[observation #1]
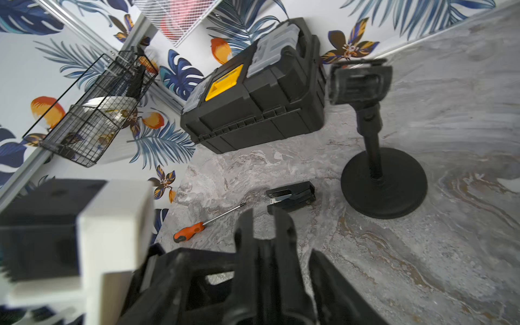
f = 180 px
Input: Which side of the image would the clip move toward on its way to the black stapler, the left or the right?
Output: left
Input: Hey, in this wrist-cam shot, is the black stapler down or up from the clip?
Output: down
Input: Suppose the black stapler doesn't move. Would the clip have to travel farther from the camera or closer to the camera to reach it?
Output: farther
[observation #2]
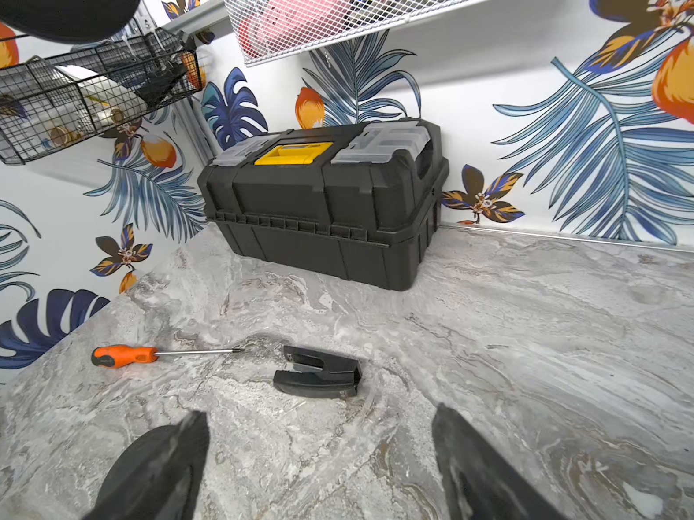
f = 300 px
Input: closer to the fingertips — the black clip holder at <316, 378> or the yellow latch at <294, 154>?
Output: the black clip holder
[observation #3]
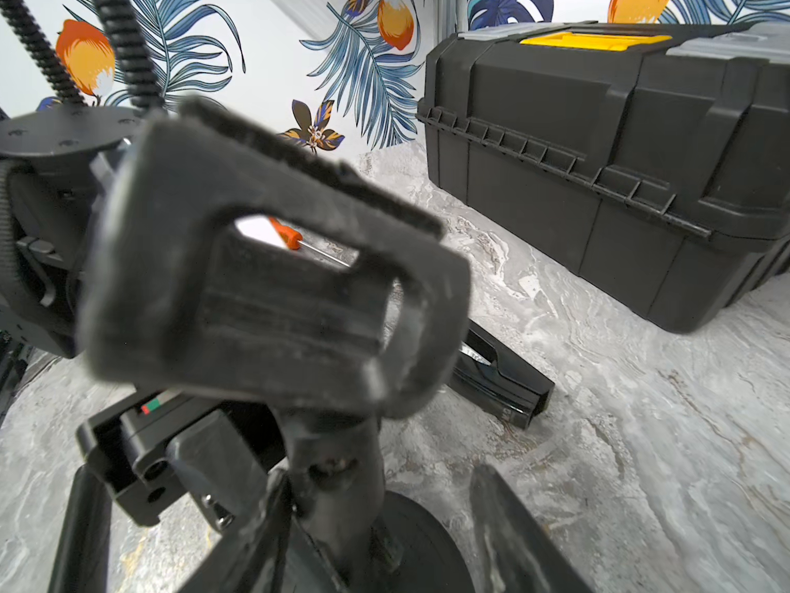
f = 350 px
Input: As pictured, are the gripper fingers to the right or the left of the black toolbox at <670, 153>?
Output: left
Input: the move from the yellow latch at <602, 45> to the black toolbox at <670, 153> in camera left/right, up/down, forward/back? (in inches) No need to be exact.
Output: 0 inches to the right, 4 inches down, 2 inches back
